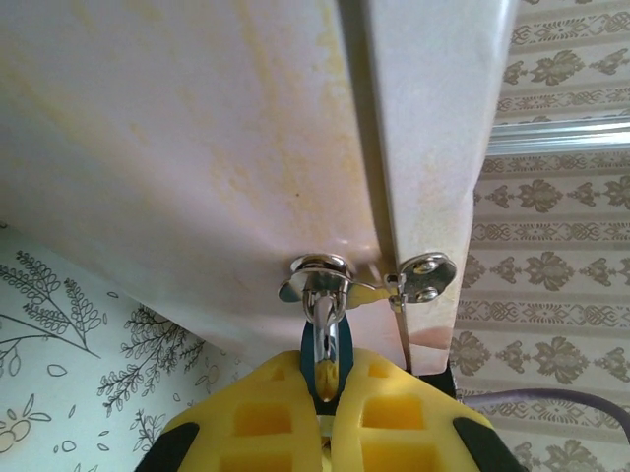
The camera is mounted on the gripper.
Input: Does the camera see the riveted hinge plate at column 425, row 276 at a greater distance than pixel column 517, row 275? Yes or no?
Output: No
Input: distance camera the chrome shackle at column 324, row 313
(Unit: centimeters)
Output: 8.2
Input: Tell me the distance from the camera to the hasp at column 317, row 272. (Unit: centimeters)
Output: 8.5
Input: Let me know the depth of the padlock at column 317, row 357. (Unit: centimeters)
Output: 7.7
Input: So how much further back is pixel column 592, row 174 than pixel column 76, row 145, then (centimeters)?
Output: 60.8
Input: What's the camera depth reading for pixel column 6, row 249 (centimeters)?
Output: 9.5
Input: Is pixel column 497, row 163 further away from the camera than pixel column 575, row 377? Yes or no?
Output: Yes
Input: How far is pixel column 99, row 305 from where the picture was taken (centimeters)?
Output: 12.2
